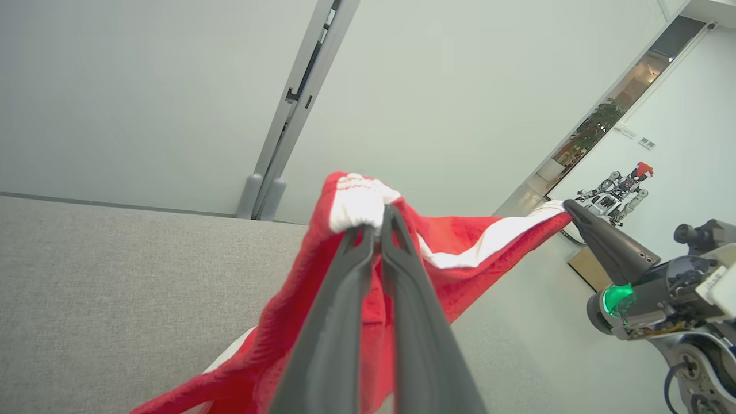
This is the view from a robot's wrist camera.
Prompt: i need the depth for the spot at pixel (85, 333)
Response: 24.0 centimetres.

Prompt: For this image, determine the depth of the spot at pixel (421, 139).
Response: 91.3 centimetres.

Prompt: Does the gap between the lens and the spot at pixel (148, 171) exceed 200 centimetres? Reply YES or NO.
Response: NO.

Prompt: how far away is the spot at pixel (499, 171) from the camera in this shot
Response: 117.9 centimetres.

